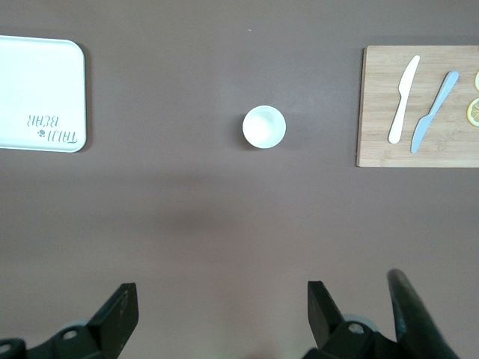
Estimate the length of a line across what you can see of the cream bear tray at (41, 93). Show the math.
Real size: about 22.4 cm
Edge pixels: (43, 38), (43, 150)
Size in the image = 150 - 38 = 112 px
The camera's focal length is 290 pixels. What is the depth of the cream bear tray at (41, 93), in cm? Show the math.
Distance from the camera = focal length * real size / size in the image = 290 * 22.4 / 112 = 58.0 cm
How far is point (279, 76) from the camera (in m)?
0.58
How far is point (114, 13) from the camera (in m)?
0.56
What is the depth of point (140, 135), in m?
0.60
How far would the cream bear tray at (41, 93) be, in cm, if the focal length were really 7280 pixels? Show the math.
Distance from the camera = focal length * real size / size in the image = 7280 * 22.4 / 112 = 1456.0 cm
